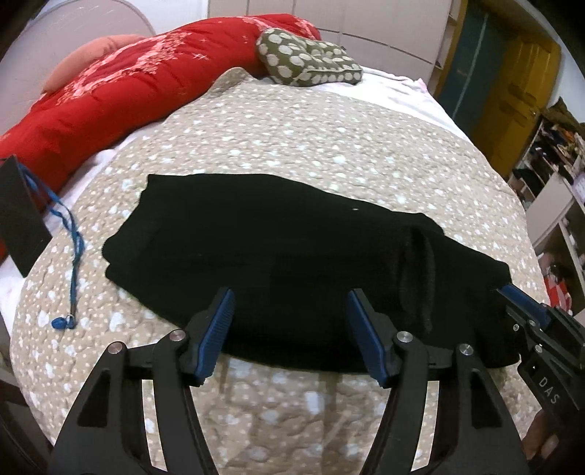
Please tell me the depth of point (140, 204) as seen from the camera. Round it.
About 18 centimetres.
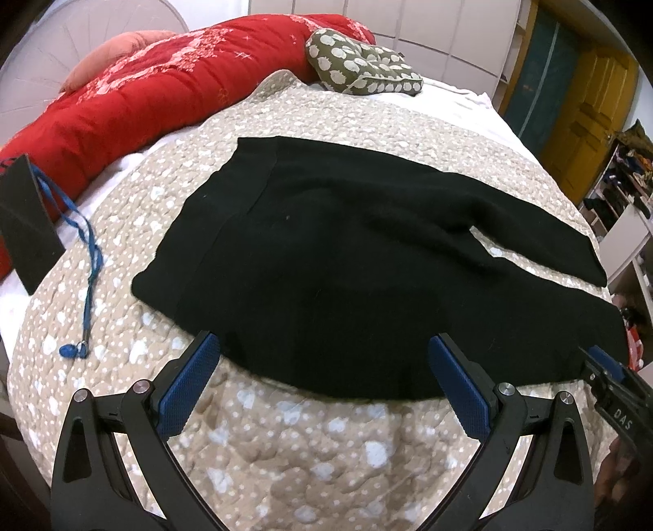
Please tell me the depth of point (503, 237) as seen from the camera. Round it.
About 23 centimetres.
